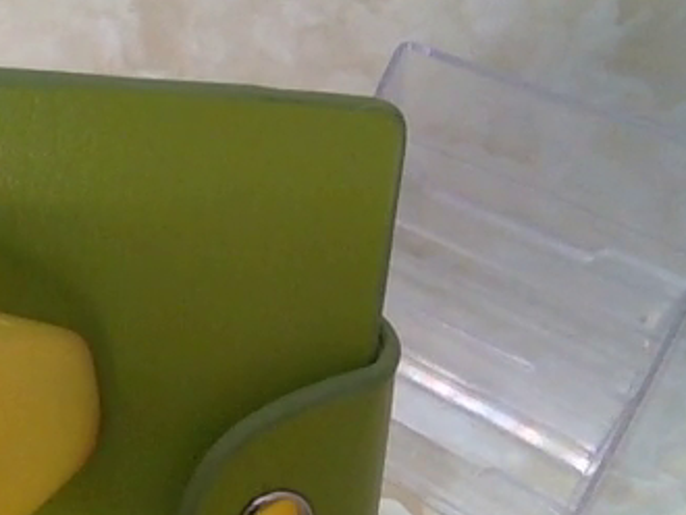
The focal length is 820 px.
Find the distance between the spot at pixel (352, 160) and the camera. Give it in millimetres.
Roughly 96 mm

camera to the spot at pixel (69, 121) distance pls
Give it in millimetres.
Roughly 88 mm

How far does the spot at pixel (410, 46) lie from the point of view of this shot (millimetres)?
Roughly 317 mm

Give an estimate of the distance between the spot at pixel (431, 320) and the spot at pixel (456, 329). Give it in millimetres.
Roughly 9 mm

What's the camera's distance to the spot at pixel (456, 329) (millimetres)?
Roughly 283 mm

